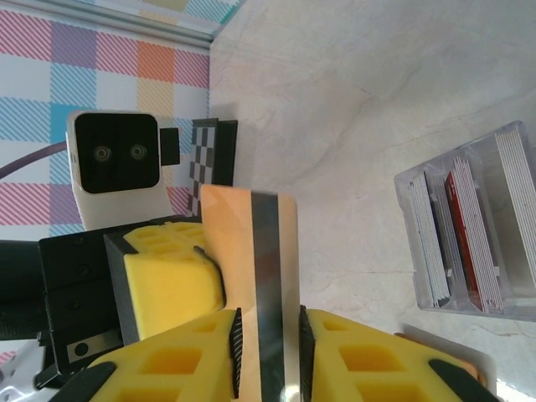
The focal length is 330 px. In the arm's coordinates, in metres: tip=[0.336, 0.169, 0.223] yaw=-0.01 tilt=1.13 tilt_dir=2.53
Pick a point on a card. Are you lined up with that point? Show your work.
Card: pixel (230, 243)
Spot straight below the gripper: (272, 325)
Gap right in the picture ≈ -0.013 m
Gap up in the picture ≈ 0.024 m
Picture right, in the arm's axes = (cos(yaw), sin(yaw)) = (cos(-0.01), sin(-0.01)) = (1.000, -0.010)
Picture up, in the arm's axes = (-sin(yaw), cos(yaw)) = (0.010, 1.000)
Move = gap right × picture right + gap up × picture up = -0.013 × (1.000, -0.010) + 0.024 × (0.010, 1.000) = (-0.013, 0.024) m
Goal = tip + move = (0.336, 0.169) + (-0.013, 0.024) = (0.323, 0.193) m
Distance to move = √((-0.013)² + 0.024²) = 0.027 m
Lined up (within 0.02 m)? 0.027 ≥ 0.02, so no
